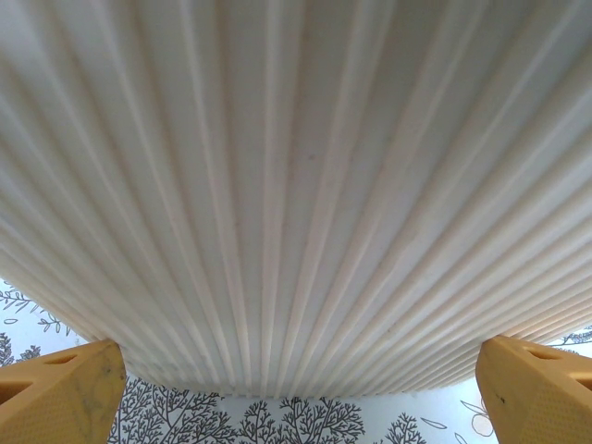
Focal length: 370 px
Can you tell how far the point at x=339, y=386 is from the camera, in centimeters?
13.1cm
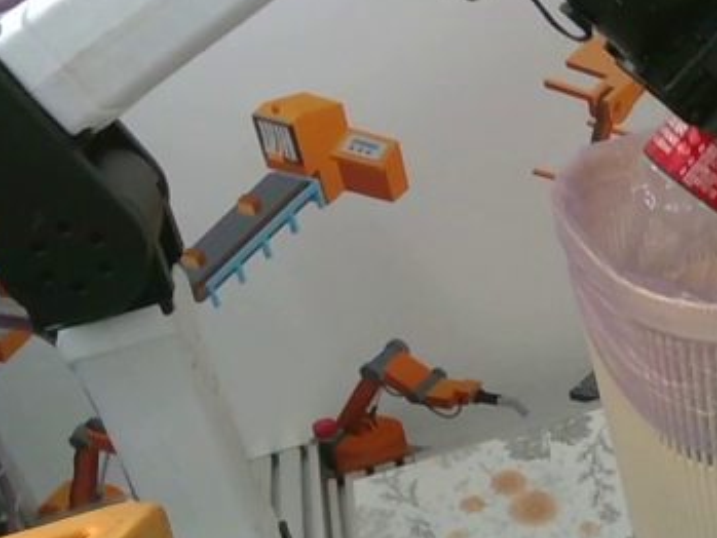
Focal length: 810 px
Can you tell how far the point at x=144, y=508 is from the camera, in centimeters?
9.4cm
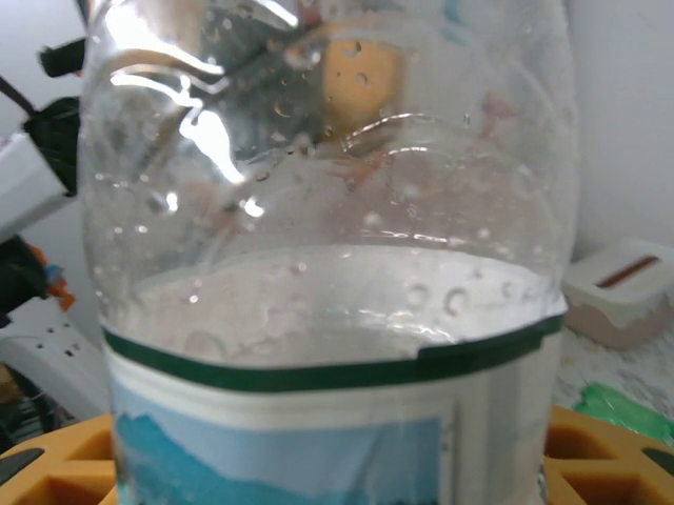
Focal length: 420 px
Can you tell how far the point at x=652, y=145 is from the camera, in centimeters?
66.2cm
